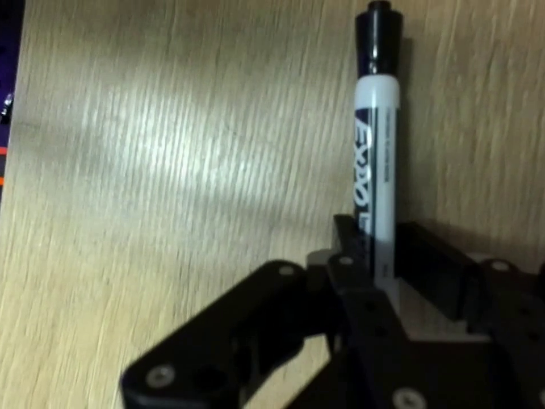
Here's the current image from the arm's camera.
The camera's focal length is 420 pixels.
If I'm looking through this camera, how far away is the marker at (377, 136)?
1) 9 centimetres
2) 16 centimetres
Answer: 2
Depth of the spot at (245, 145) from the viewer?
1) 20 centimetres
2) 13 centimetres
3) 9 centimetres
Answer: 1
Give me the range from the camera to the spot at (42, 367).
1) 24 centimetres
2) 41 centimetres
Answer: 1
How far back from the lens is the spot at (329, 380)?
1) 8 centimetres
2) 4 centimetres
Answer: 1
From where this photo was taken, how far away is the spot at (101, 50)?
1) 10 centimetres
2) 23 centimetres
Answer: 2
